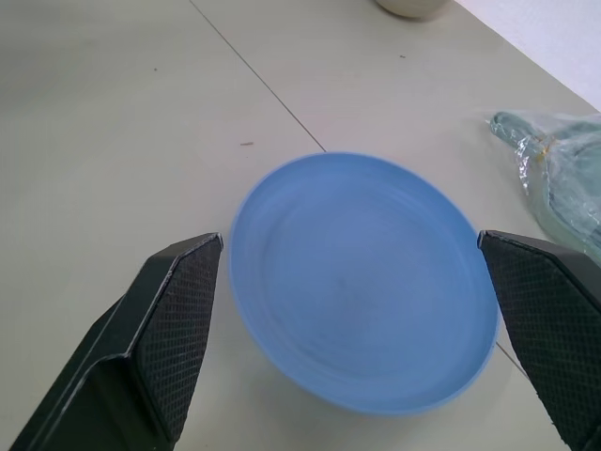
Hey, which is nearer the camera, the point at <183, 273> or the plate at pixel <365, 282>?
a: the plate at pixel <365, 282>
b: the point at <183, 273>
-> b
Checking: how far is the point at <242, 321> from my camera right now?
a: 0.544m
b: 0.356m
c: 0.152m
d: 0.233m
-> d
Distance of the point at <453, 212> from the lens?
a: 0.669m
b: 0.318m
c: 1.406m
-> b
Give me the depth of the point at <381, 276>.
a: 0.603m
b: 0.146m
c: 0.297m
d: 0.072m
-> c
Let me know the depth of the point at <376, 301>.
a: 0.282m
b: 0.514m
-> a
